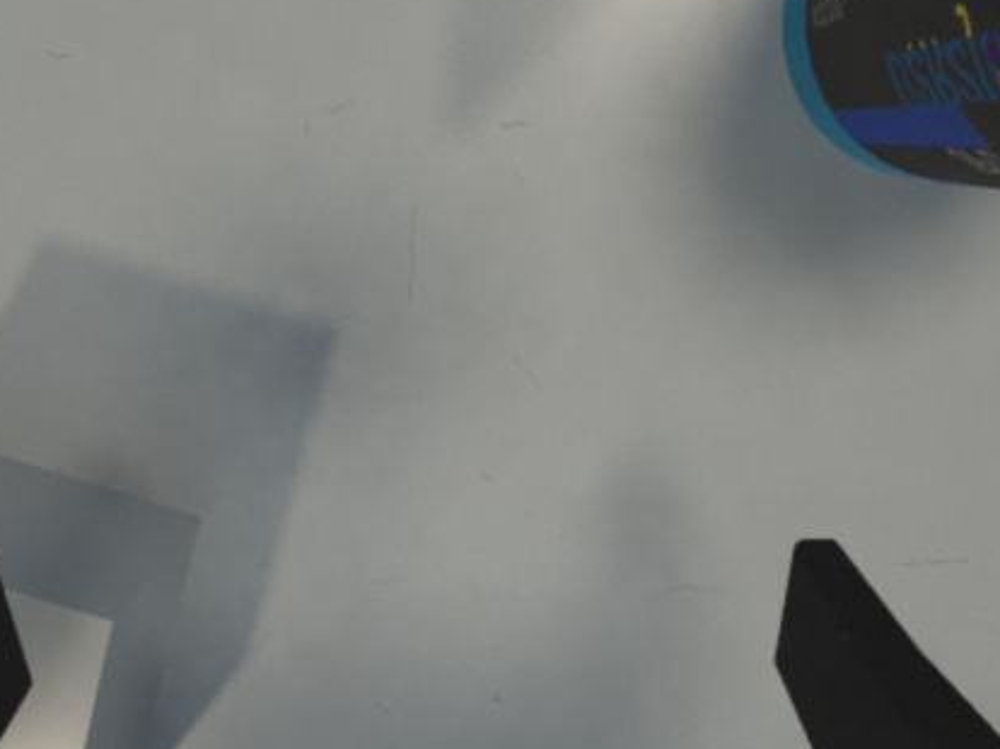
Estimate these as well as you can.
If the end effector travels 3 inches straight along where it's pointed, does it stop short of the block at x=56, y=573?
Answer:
No
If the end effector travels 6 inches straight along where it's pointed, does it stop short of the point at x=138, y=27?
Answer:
No
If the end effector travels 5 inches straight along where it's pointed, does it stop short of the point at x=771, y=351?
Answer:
No
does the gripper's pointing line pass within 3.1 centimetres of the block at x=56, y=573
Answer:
No
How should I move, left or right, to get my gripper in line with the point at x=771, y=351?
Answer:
Confirmed: right.
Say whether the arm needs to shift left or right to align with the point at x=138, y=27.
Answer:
From what I can see, left.
